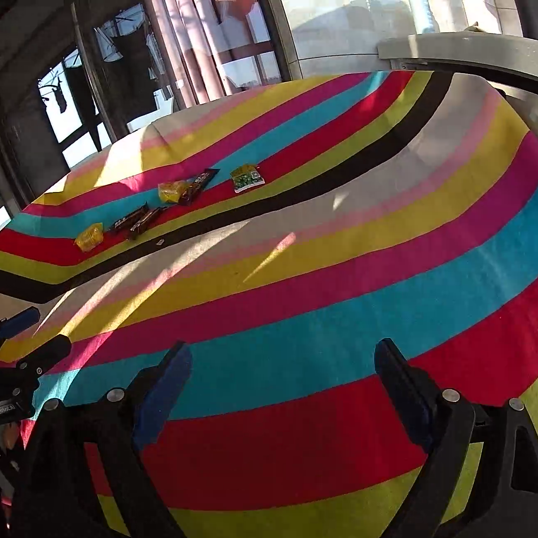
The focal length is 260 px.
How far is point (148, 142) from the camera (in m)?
0.419
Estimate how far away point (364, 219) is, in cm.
25.9
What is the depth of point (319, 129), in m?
0.382
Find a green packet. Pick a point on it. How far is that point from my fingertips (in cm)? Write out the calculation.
Where the fingertips would meet: pixel (286, 345), depth: about 12.9 cm
Green packet: pixel (246, 178), depth: about 38.2 cm
Forward = object depth - fingertip depth = 38.2 - 12.9 = 25.3 cm
Right of the fingertips: about -6.0 cm
Down from the fingertips: about -18.9 cm
Total distance = sqrt(forward^2 + right^2 + down^2) = sqrt(25.3^2 + (-6.0)^2 + (-18.9)^2) = 32.1 cm
